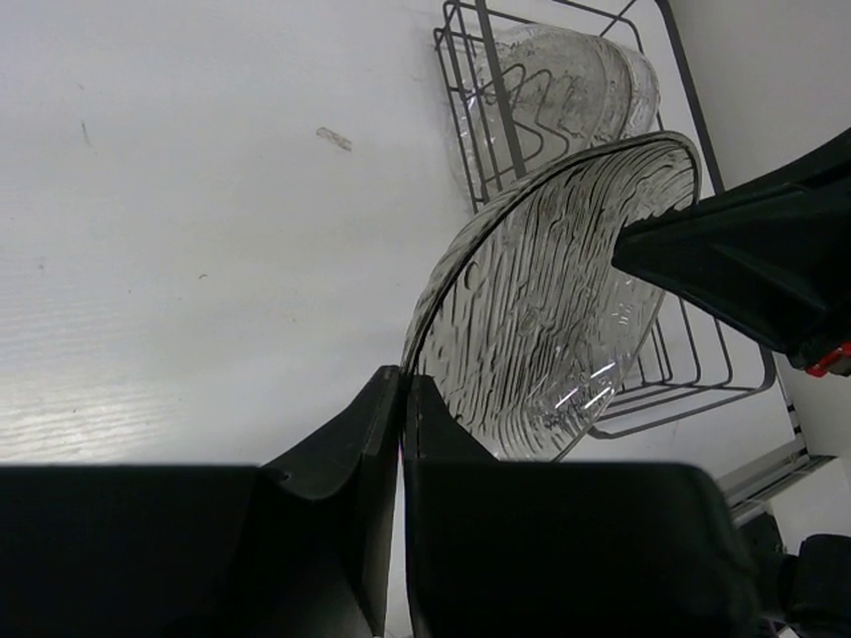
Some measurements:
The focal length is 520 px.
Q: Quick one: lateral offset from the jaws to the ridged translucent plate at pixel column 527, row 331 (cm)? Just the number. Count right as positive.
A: 4.3
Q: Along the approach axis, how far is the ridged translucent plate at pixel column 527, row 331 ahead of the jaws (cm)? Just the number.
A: 3.7
